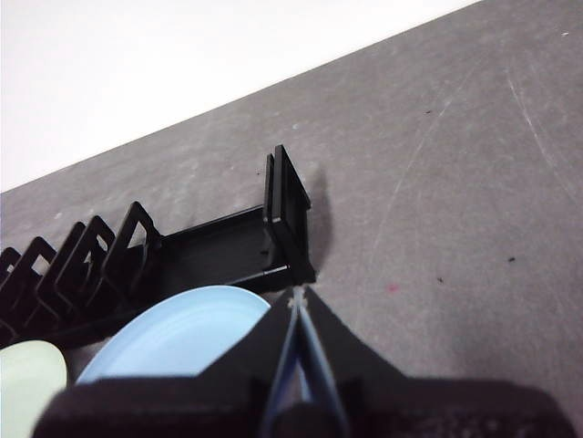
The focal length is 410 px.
Prompt: How far sideways must you move the gripper to be aligned with the blue plate at (172,334)?
Response: 11.5 cm left

Prompt: Up or down, in the image from the gripper's camera, to point the fingers at the blue plate at (172,334)?
Response: down

Prompt: how far do the fingers have to go forward to get to the blue plate at (172,334)
Response: 19.9 cm

